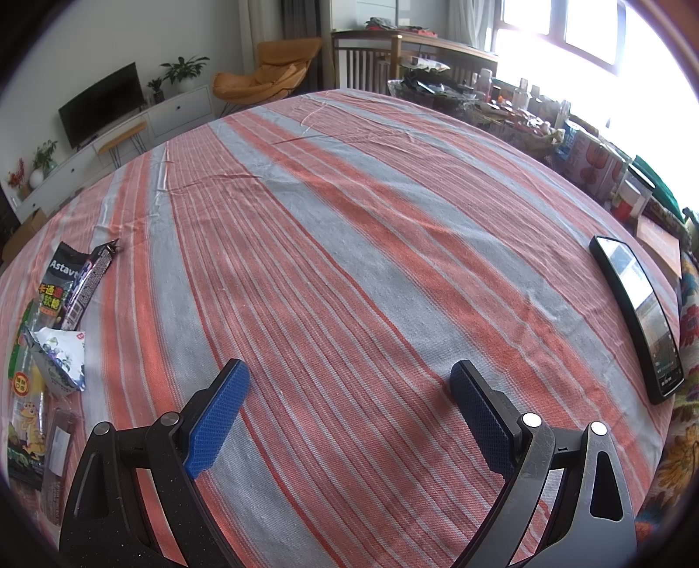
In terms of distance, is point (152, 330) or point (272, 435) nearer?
point (272, 435)

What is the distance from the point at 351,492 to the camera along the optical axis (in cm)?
9.1

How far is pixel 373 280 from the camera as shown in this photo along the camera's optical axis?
0.521 feet

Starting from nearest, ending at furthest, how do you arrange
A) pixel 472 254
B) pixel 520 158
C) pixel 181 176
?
pixel 472 254 → pixel 181 176 → pixel 520 158

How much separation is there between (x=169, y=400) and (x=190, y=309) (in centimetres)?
5.9

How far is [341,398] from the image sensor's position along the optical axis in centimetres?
11.8

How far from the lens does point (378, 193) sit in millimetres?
214

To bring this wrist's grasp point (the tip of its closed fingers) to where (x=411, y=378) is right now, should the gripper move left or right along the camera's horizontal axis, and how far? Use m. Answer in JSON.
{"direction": "right", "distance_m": 0.030}

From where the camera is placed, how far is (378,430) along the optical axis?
10.8 cm

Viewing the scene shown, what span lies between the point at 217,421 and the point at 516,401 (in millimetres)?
137

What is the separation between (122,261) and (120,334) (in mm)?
81

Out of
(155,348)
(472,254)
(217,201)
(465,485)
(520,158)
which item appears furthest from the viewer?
(520,158)

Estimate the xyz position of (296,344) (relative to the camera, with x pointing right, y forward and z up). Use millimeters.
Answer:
(-25, 135, -28)

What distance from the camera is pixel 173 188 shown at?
0.798 feet

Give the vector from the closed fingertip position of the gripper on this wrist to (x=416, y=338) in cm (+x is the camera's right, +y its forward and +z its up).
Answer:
(3.5, 0.6, 1.1)

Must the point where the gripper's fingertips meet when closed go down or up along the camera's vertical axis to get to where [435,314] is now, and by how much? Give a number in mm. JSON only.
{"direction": "up", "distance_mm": 23}

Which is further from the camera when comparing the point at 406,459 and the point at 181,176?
the point at 181,176

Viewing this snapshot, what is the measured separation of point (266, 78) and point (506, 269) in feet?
7.291

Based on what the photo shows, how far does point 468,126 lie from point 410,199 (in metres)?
0.280

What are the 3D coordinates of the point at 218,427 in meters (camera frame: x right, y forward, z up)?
(-0.046, 0.080, -0.049)

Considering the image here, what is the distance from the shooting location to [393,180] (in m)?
0.228

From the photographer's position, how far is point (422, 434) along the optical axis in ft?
0.347

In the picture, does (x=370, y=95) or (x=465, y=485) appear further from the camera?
(x=370, y=95)

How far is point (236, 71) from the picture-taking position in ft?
6.181

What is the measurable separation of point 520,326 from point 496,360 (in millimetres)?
31

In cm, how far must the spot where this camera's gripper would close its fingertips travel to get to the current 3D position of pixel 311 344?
2.1

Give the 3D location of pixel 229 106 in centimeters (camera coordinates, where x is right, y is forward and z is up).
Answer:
(-114.4, 201.0, 178.9)
